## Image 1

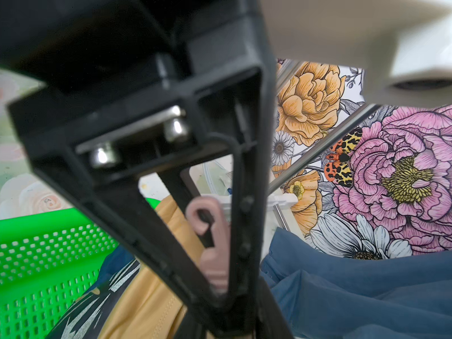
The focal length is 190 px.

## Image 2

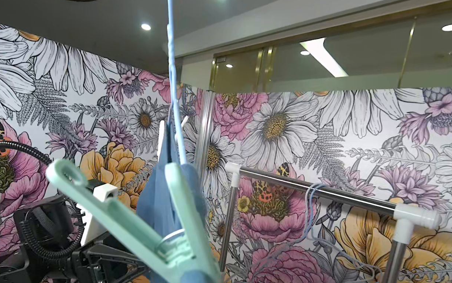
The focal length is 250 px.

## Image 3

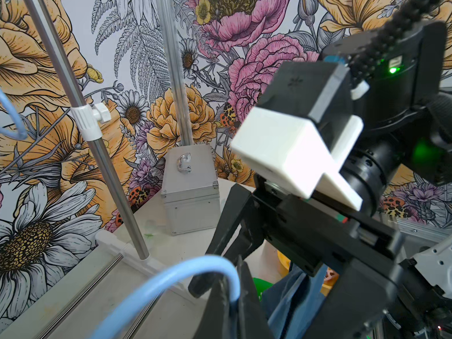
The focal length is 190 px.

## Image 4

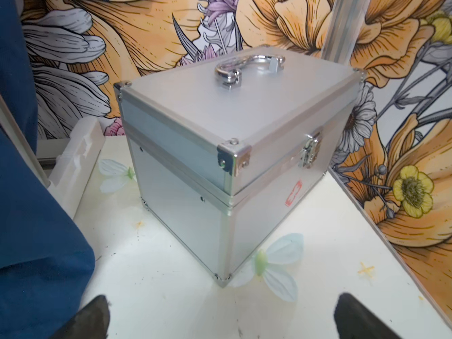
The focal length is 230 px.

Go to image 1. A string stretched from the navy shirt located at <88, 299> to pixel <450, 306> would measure 403 mm.
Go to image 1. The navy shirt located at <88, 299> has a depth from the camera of 207 mm.
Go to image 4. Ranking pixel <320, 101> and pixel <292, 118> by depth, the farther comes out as pixel <320, 101>.
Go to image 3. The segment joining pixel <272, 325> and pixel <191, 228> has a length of 466 mm.
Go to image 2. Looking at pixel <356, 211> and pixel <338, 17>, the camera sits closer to pixel <356, 211>.
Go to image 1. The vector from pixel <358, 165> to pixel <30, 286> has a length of 672 mm.
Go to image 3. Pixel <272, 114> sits 82 mm from the camera.
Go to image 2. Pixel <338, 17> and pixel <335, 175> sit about 1953 mm from each other.
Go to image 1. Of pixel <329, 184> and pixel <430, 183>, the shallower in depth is pixel <430, 183>.
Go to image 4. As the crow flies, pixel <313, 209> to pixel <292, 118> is 189 mm.
